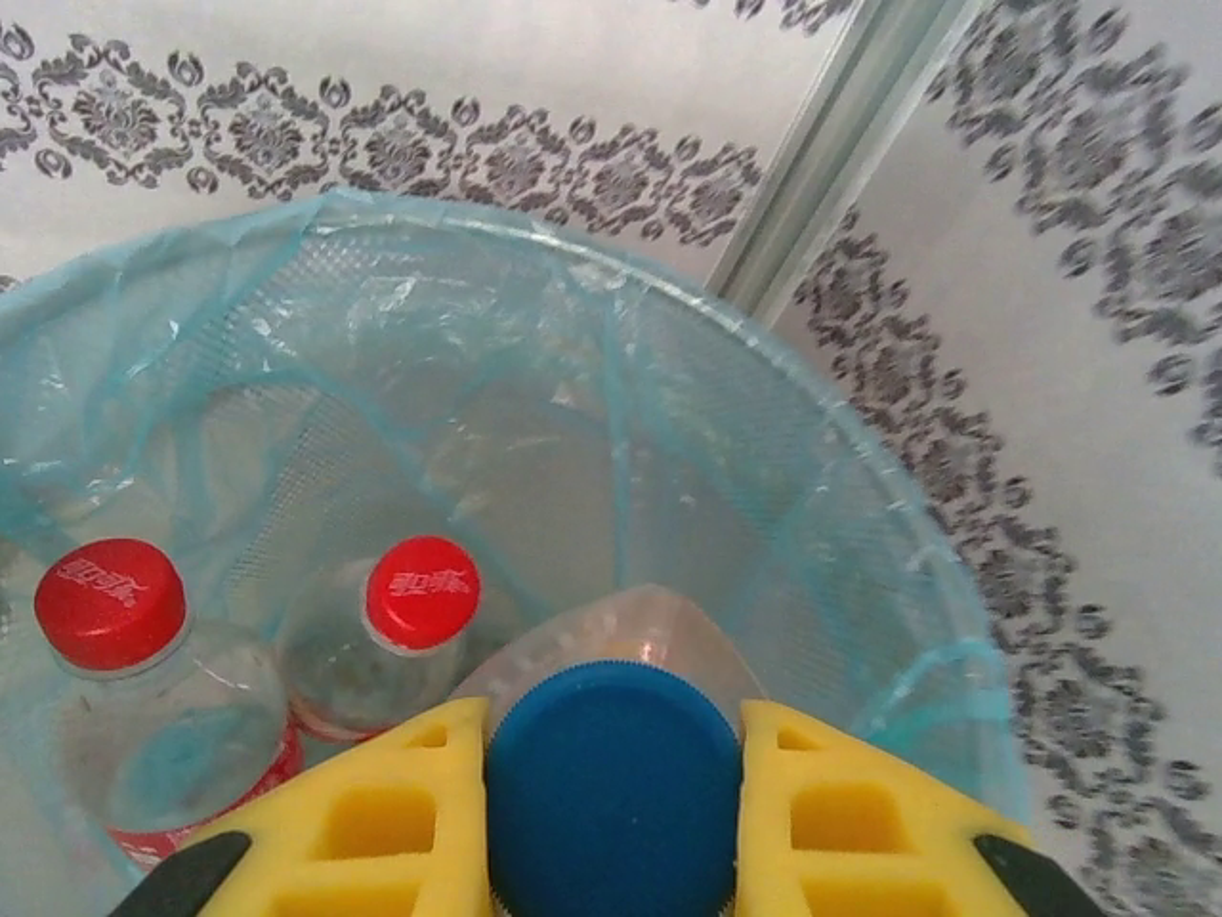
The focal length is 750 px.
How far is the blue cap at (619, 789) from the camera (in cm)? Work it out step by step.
Real span ≈ 2.4 cm
Edge pixels: (487, 789), (739, 789)
Apparent span = 739 - 487 = 252 px
Distance from the camera = focal length × real span / apparent span = 750 × 2.4 / 252 = 7.1 cm
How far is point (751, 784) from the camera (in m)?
0.071
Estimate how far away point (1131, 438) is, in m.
0.273
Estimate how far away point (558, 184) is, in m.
0.406
